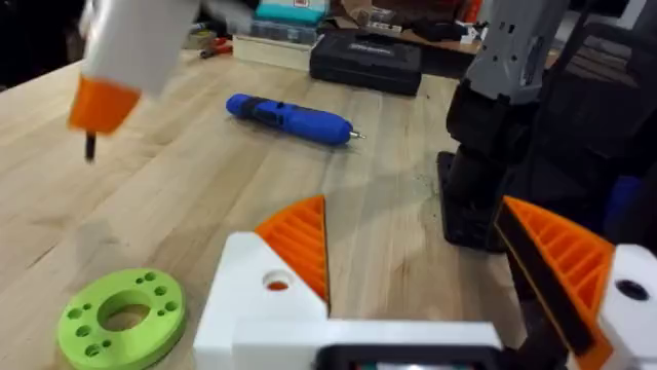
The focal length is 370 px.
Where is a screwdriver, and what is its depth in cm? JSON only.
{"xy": [293, 116], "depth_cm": 56.2}
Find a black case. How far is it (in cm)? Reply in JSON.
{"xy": [364, 57], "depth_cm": 78.5}
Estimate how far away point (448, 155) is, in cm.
55.4
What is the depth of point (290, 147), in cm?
55.4
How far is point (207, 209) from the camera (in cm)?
42.3
